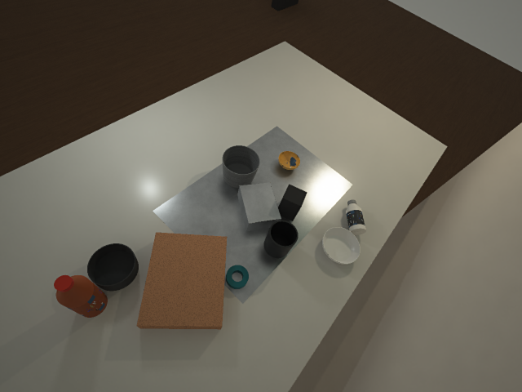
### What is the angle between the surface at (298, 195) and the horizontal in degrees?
0 deg

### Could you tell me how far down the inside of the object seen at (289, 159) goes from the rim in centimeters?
3.0 cm

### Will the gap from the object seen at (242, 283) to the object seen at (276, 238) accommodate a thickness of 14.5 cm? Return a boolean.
false

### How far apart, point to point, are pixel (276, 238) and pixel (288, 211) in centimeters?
9.6 cm

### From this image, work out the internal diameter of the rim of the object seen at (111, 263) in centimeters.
10.7 cm

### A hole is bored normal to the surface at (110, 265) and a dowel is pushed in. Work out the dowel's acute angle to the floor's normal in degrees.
0 deg

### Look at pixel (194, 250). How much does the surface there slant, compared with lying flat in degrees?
0 deg

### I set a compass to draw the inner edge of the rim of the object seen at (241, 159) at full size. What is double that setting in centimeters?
12.0 cm

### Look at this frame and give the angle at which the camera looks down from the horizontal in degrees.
56 deg

